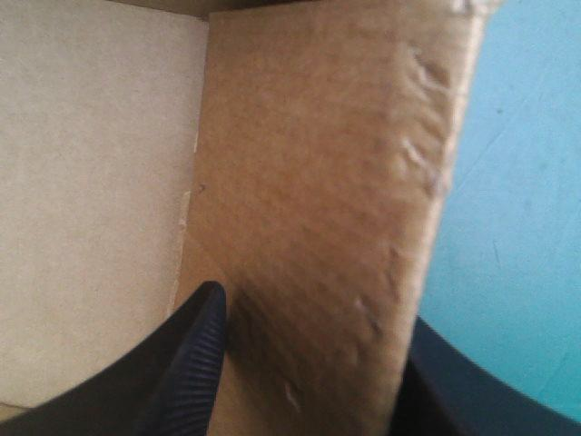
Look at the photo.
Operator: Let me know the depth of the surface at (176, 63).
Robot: 0.171 m
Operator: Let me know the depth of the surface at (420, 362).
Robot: 0.081 m
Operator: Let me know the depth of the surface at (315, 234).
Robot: 0.093 m
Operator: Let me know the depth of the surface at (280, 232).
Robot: 0.106 m
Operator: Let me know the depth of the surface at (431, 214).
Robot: 0.072 m
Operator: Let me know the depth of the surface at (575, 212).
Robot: 0.174 m
